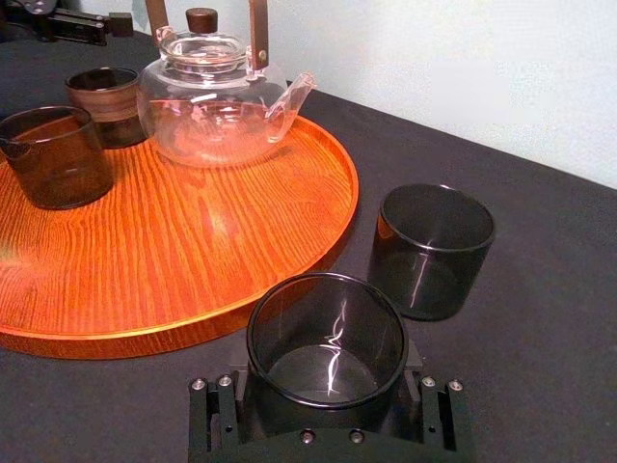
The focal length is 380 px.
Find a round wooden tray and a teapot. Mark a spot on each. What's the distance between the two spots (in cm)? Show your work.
Round wooden tray: at (159, 267), depth ~ 25.3 cm
Teapot: at (215, 103), depth ~ 31.5 cm
Offset across the image ~ 13.3 cm
Depth offset = 31.5 - 25.3 = 6.2 cm
Straight-line distance = sqrt(offset across the image**2 + depth offset**2) = sqrt(13.3**2 + 6.2**2) = 14.7 cm
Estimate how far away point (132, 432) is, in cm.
17.6
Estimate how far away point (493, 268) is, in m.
0.266
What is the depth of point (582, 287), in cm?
25.4
